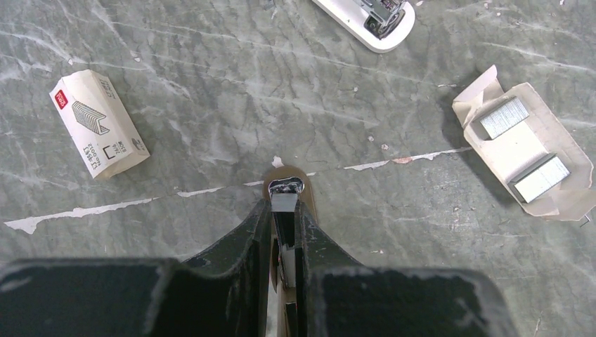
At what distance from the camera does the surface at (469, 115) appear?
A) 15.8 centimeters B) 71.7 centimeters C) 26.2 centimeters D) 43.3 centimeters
A)

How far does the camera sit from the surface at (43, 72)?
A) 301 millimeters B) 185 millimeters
B)

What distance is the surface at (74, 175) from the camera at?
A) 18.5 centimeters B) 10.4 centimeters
A)

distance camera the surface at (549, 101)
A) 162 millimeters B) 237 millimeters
A)

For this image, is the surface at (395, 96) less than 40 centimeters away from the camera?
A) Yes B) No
A)

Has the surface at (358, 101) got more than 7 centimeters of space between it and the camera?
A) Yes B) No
A)

